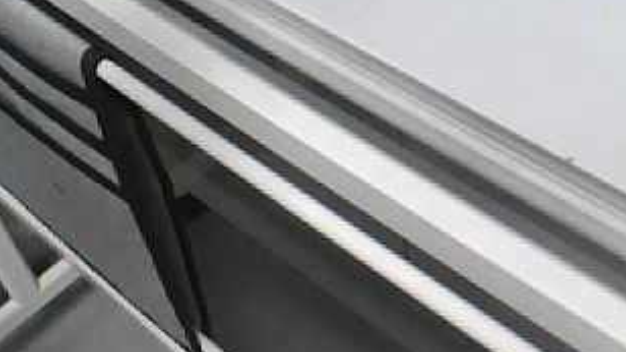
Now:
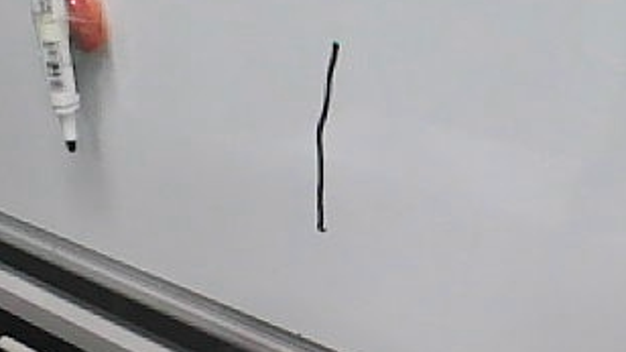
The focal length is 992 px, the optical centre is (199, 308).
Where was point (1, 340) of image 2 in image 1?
[100, 65]
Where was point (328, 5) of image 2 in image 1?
out of view
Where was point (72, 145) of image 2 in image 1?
out of view
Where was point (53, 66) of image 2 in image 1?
out of view
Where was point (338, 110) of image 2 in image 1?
out of view
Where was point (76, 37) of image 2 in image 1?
out of view
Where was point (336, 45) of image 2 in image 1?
out of view
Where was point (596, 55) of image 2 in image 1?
out of view
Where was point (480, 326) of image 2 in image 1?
out of view
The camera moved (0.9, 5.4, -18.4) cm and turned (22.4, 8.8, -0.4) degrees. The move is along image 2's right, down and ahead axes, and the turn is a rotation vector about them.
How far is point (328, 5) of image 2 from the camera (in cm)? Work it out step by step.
Match in image 1: out of view, so can't triangulate
Estimated depth ~ 36.5 cm
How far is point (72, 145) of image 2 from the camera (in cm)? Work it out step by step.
Match in image 1: out of view, so can't triangulate
Estimated depth ~ 48.5 cm
